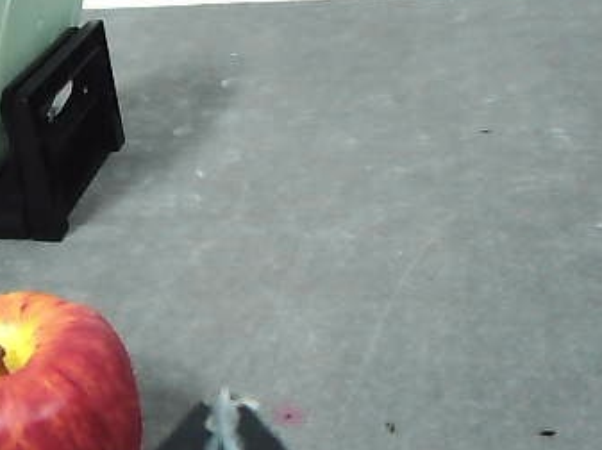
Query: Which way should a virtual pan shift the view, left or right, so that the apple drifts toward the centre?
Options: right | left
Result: left
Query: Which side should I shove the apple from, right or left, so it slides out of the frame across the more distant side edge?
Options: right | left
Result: left
